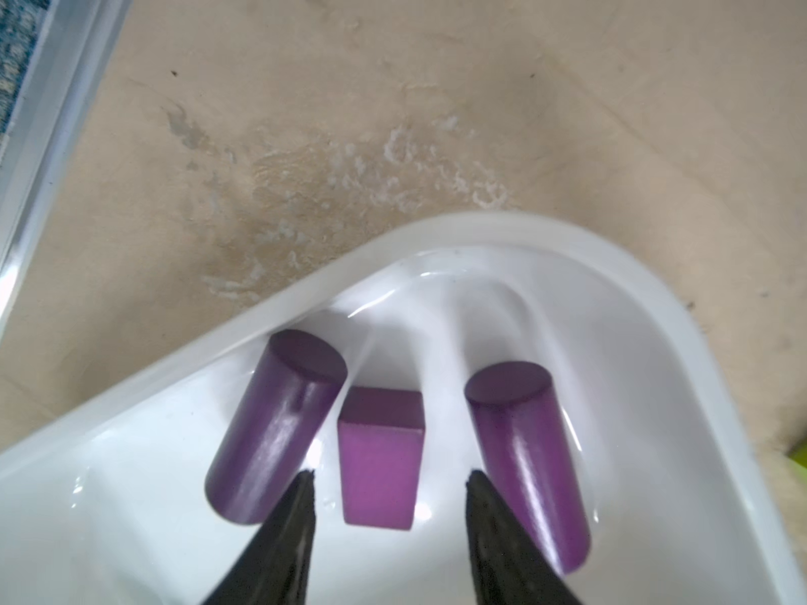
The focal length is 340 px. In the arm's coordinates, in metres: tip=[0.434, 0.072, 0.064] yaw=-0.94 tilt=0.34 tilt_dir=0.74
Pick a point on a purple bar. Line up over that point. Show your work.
Purple bar: at (379, 460)
Going straight down, the gripper lands at: (394, 446)
Gap right in the image ≈ -0.005 m
Gap up in the image ≈ -0.007 m
Image right, in the arm's axes = (cos(yaw), sin(yaw)) = (cos(-0.94), sin(-0.94)) = (0.590, -0.808)
Image up, in the arm's axes = (-sin(yaw), cos(yaw)) = (0.808, 0.590)
Move = gap right × image right + gap up × image up = -0.005 × (0.590, -0.808) + (-0.007) × (0.808, 0.590) = (-0.009, 0.000) m
Target = tip + move = (0.434, 0.072) + (-0.009, 0.000) = (0.425, 0.072) m
Length of the move = √((-0.009)² + 0.000²) = 0.009 m
Lined up to begin with (within 0.02 m)? 0.009 < 0.02, so yes
